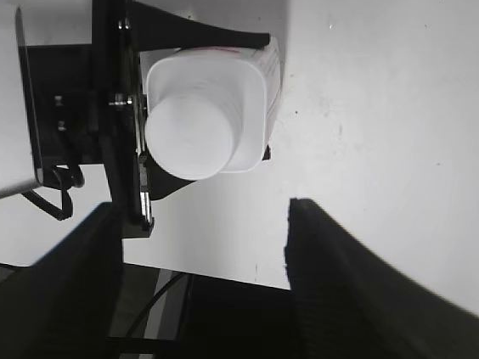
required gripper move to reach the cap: Left 0.6 cm / up 0.7 cm / forward 5.4 cm
